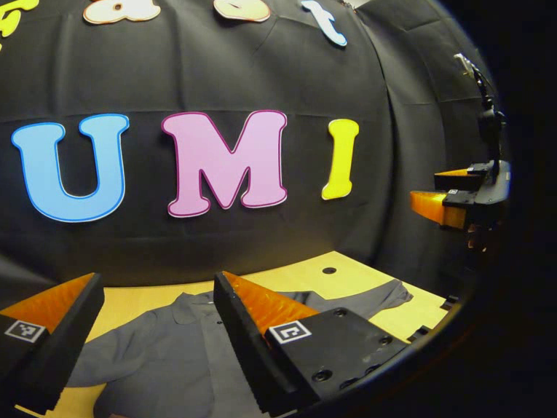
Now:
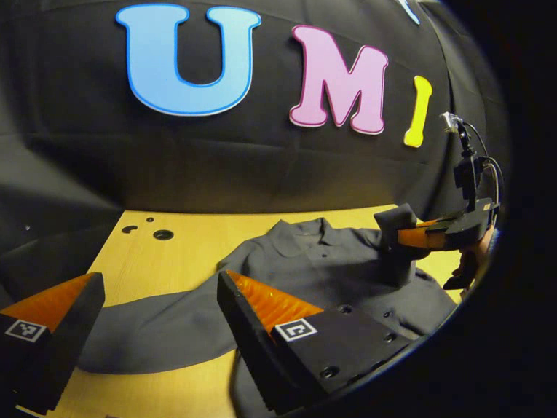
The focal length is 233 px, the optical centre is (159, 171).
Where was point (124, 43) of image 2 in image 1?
[20, 164]
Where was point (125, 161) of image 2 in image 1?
[44, 252]
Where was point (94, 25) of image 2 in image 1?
[0, 145]
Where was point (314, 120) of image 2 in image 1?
[195, 210]
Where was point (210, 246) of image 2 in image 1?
[118, 316]
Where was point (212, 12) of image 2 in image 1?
[83, 125]
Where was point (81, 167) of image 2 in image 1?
[15, 255]
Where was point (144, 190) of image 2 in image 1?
[65, 273]
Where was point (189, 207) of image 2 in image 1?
[105, 285]
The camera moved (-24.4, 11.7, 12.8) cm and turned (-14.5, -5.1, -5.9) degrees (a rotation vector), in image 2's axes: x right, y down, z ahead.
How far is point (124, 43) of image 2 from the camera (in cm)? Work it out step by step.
In image 1: (20, 164)
Lens distortion: too large to triangulate
Depth ≈ 45.1 cm
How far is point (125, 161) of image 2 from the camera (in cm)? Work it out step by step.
In image 1: (44, 252)
Lens distortion: too large to triangulate
Depth ≈ 60.6 cm
